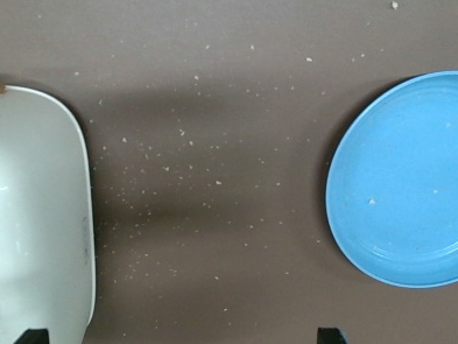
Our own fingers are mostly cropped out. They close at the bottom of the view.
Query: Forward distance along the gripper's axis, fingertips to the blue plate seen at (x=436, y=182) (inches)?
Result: 9.6in
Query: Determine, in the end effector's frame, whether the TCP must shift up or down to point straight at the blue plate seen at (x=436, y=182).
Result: up
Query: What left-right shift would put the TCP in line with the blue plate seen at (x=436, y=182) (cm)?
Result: right 21.1cm
